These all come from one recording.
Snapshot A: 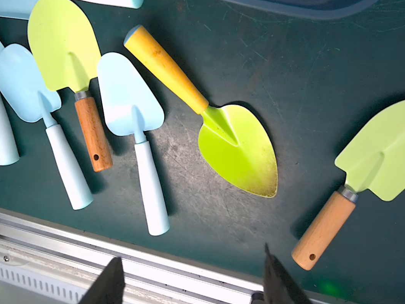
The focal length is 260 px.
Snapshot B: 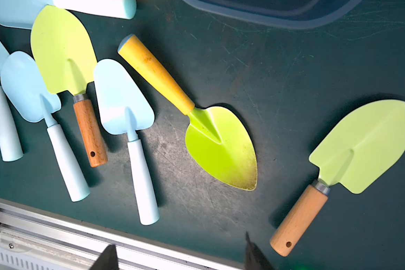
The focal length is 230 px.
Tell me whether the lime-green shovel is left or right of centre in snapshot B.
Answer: right
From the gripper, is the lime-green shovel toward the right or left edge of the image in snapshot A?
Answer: right
